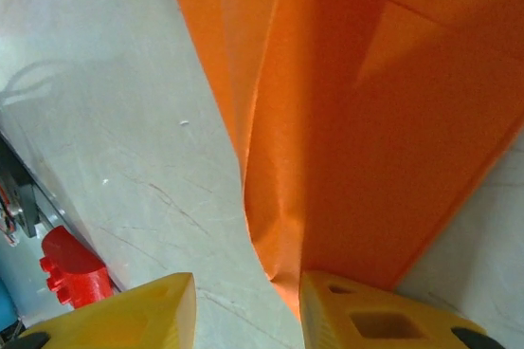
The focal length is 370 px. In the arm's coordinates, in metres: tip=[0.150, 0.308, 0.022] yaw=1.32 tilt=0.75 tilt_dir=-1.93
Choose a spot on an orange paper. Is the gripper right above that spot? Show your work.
Orange paper: at (374, 53)
Where the gripper would land: (273, 272)
Offset right in the image ≈ 0.022 m
Offset up in the image ≈ 0.059 m
Image right, in the arm's axes = (cos(yaw), sin(yaw)) = (cos(1.32), sin(1.32)) = (0.248, 0.969)
Image up, in the arm's axes = (-sin(yaw), cos(yaw)) = (-0.969, 0.248)
Move = offset right · image right + offset up · image up = 0.022 · (0.248, 0.969) + 0.059 · (-0.969, 0.248) = (-0.052, 0.036) m
Target = tip + move = (0.150, 0.308) + (-0.052, 0.036) = (0.098, 0.344) m
Distance to move = √((-0.052)² + 0.036²) = 0.063 m
Lined up (within 0.02 m)? 0.063 ≥ 0.02, so no
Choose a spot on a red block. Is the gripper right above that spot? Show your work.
Red block: at (80, 281)
Where the gripper would land: (273, 272)
Offset right in the image ≈ -0.135 m
Offset up in the image ≈ -0.078 m
Image right, in the arm's axes = (cos(yaw), sin(yaw)) = (cos(1.32), sin(1.32)) = (0.248, 0.969)
Image up, in the arm's axes = (-sin(yaw), cos(yaw)) = (-0.969, 0.248)
Move = offset right · image right + offset up · image up = -0.135 · (0.248, 0.969) + (-0.078) · (-0.969, 0.248) = (0.042, -0.150) m
Target = tip + move = (0.150, 0.308) + (0.042, -0.150) = (0.192, 0.158) m
Distance to move = √(0.042² + (-0.150)²) = 0.156 m
Lined up (within 0.02 m)? 0.156 ≥ 0.02, so no
